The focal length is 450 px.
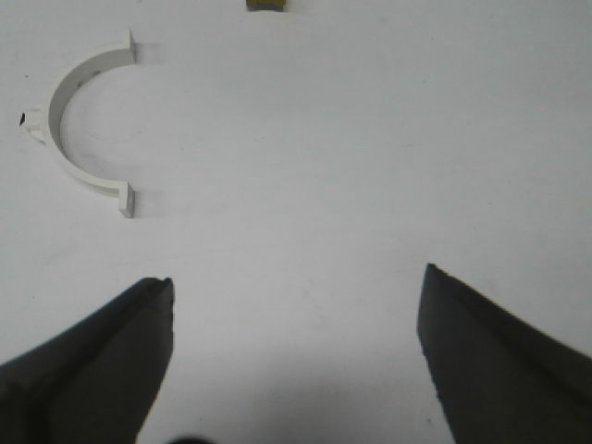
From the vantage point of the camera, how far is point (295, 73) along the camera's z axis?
38.1 cm

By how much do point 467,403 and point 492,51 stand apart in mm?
385

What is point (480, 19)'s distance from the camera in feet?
1.369

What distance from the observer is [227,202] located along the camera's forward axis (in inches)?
13.30

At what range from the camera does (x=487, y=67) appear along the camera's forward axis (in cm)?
40.0

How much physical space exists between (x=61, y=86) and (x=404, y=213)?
10.86 inches

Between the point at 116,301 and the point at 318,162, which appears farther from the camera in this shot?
the point at 318,162

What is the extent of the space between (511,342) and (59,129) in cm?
34.9

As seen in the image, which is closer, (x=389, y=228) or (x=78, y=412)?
(x=78, y=412)

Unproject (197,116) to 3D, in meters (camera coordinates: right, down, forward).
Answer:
(-0.078, -0.067, 0.358)

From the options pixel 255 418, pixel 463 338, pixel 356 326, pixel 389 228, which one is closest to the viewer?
pixel 463 338

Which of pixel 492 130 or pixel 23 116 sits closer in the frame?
pixel 23 116

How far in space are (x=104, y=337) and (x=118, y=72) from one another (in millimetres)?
328

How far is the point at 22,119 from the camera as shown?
0.344m

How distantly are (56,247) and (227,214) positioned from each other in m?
0.118

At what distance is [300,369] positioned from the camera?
0.304 m

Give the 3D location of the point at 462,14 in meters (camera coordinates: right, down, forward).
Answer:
(0.151, -0.171, 0.418)

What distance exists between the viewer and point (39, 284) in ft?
1.003

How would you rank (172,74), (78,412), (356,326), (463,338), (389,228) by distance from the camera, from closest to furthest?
(78,412) < (463,338) < (356,326) < (389,228) < (172,74)

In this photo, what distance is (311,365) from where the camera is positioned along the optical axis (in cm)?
30.5

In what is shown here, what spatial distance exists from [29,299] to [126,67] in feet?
0.619

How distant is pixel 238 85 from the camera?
1.218 feet

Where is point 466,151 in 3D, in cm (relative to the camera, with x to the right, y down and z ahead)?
(13.8, -4.1, 36.9)
